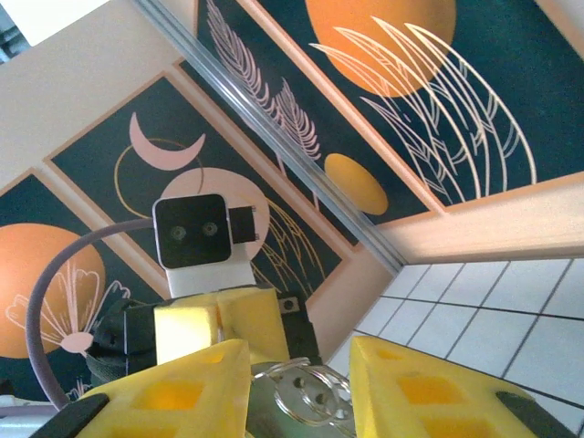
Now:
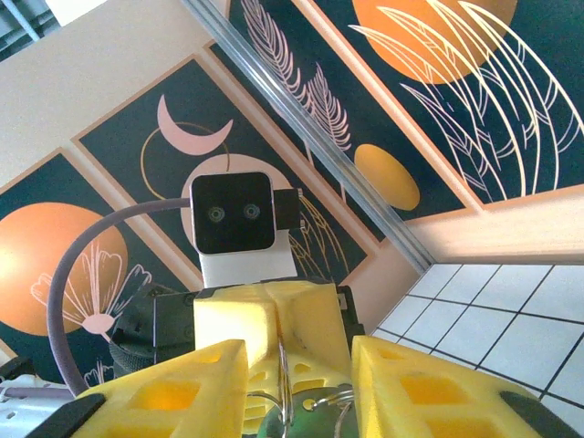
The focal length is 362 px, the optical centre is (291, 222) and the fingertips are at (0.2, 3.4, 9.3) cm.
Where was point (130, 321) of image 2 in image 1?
[106, 335]
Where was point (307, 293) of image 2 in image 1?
[246, 297]
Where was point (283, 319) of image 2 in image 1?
[224, 320]
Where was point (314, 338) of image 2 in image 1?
[253, 336]
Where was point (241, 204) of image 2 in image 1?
[200, 223]
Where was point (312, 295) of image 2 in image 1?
[251, 298]
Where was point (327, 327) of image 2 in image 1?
[265, 326]
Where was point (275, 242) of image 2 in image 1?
[232, 254]
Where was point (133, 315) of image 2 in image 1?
[108, 329]
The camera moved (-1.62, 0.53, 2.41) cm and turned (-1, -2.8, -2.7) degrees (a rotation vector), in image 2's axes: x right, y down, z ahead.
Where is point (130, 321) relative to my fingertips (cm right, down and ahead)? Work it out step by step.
Match in image 1: (106, 335)
Lens distortion: small
With the camera's turn undone = (106, 335) rotated by (1, 2.8, 2.7) degrees = (124, 317)
Parallax in x = 124 - 130 = -6 px, too small to triangulate
Estimated depth ≈ 23.1 cm
Right of the camera ≈ -10.4 cm
Down from the camera ≈ 6.4 cm
From the fingertips = (right, down, depth) - fingertips = (-10.4, 6.4, 23.1) - (0.2, 3.4, 9.3) = (-10.6, 3.0, 13.8) cm
If I closed now, would that point be between the fingertips? no
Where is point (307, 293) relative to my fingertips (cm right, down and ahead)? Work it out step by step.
Match in image 1: (246, 297)
Lens distortion: small
With the camera's turn undone = (246, 297) rotated by (1, 2.8, 2.7) degrees = (261, 288)
Parallax in x = 261 - 307 = -46 px
Pixels from centre = 261 - 291 = -30 px
Depth = (focal length * move right - pixels from centre * move ahead) / parallax = (362 * (-1.62) - (-30) * 2.41) / (-46) = (-586.44 - (-72.3)) / (-46) = -514.14 / (-46) = 11.2 cm
Right of the camera = (x - centre x) * depth / focal length = (307 - 291) * 11.2 / 362 = 0.5 cm
Down from the camera = (y - centre y) * depth / focal length = (293 - 222) * 11.2 / 362 = 2.2 cm
From the fingertips = (right, down, depth) - fingertips = (0.5, 2.2, 11.2) - (0.2, 3.4, 9.3) = (0.3, -1.2, 1.9) cm
If I closed now, would that point be between the fingertips? no
